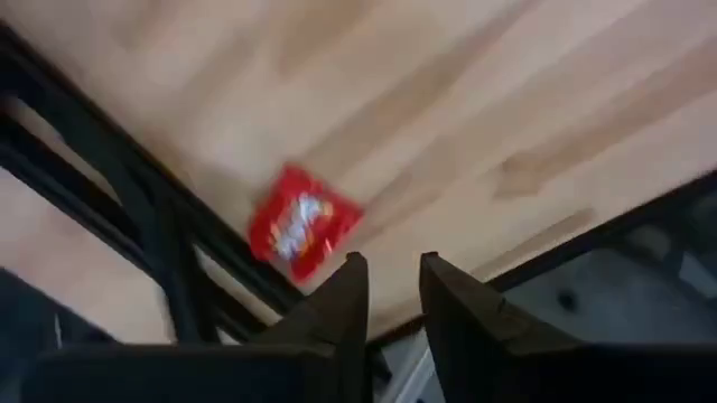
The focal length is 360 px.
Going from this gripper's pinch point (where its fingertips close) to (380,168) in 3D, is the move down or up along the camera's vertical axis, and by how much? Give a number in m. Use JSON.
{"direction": "up", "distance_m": 0.046}

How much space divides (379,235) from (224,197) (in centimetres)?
12.6

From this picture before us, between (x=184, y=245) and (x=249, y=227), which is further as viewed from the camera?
(x=249, y=227)

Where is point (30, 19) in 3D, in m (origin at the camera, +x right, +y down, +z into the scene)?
(-0.201, -0.113, 0.219)

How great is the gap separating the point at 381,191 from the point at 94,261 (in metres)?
0.255

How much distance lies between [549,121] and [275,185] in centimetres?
20.2

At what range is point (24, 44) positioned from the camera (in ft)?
0.740

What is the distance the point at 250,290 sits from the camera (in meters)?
0.306

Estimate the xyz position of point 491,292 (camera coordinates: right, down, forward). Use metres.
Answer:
(0.027, 0.019, 0.077)

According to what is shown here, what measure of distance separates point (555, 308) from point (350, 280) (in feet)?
1.052

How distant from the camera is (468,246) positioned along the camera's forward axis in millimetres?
305

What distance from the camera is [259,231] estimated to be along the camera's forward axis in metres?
0.286

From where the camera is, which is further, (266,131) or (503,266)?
(503,266)

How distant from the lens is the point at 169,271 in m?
0.234

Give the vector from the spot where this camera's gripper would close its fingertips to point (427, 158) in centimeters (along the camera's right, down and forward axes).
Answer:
(3.8, -5.3, 15.5)

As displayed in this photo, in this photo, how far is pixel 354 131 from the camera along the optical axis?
0.836 ft

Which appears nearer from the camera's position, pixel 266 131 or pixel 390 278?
pixel 266 131

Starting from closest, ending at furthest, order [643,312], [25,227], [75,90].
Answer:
[75,90] < [25,227] < [643,312]

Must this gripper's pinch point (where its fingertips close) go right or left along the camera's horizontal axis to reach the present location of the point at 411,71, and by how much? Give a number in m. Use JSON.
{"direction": "right", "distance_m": 0.022}

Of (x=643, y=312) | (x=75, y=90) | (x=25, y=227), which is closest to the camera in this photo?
(x=75, y=90)

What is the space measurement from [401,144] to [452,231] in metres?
0.087

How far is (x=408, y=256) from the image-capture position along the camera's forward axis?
31.0cm

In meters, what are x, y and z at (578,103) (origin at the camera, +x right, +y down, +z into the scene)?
(0.147, -0.069, 0.244)

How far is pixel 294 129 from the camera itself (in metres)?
0.254

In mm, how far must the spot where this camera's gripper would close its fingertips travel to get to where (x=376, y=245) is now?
195

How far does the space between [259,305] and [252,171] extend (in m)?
0.129

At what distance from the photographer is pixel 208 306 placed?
0.244 m
